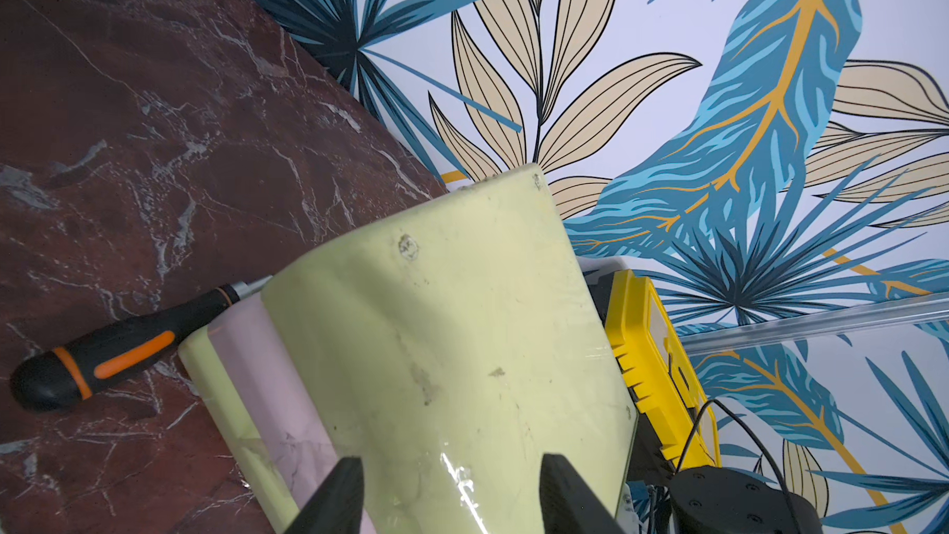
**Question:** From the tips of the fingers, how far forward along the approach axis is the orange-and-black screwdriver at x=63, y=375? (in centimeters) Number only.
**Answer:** 8.6

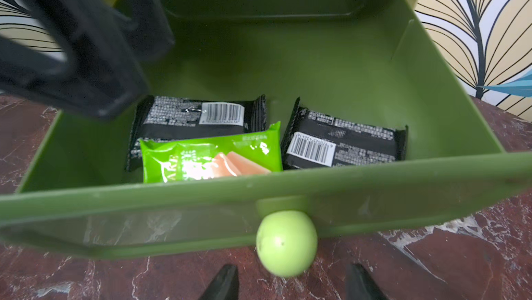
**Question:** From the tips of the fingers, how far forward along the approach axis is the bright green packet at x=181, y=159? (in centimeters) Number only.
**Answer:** 3.6

